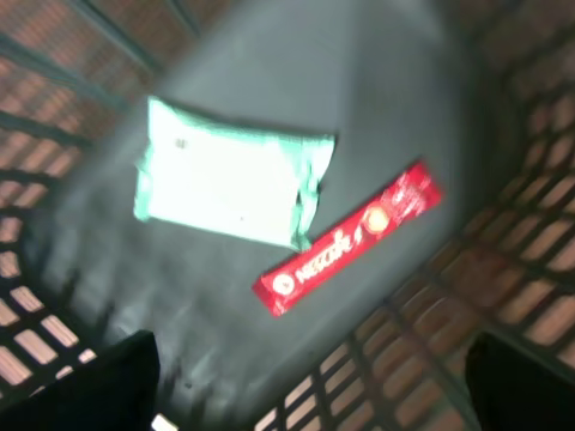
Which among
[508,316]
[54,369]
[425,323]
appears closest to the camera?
[508,316]

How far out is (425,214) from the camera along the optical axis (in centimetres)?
28.3

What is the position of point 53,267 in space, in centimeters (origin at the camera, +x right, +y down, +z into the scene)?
(-17.7, 3.9, 30.3)

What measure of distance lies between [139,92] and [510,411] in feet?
0.925

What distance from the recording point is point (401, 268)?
0.287 meters

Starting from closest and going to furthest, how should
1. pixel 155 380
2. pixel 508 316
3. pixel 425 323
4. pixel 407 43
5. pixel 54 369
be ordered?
pixel 155 380
pixel 508 316
pixel 425 323
pixel 54 369
pixel 407 43

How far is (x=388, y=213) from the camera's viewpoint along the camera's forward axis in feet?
0.936

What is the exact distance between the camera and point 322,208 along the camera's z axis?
289mm

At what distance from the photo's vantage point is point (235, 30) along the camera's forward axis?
0.284 metres

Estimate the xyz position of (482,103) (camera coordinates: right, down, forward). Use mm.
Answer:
(142, -82, 275)

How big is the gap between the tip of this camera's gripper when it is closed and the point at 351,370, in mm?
173

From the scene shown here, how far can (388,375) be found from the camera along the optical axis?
8.62 inches

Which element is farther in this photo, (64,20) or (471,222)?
(471,222)

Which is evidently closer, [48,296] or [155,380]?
[155,380]

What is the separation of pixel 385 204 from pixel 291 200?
0.070 meters

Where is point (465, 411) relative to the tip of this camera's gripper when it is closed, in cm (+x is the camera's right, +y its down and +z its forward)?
(7.2, 5.1, 6.8)

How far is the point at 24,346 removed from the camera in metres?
0.257

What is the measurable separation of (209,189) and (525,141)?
229 millimetres

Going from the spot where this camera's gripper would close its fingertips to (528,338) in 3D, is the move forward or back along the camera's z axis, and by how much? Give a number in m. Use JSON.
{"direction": "forward", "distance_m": 0.066}

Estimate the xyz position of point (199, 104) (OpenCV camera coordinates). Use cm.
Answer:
(-6.4, -8.1, 28.9)

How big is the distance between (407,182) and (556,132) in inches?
3.98

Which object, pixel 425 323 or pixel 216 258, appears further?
pixel 216 258

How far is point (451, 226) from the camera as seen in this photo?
0.281 m

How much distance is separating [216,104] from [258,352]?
0.190 metres

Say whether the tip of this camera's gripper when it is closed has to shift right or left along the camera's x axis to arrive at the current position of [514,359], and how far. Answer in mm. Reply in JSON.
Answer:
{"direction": "right", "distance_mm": 40}

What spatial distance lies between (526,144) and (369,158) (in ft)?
0.372

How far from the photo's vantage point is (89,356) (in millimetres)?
285
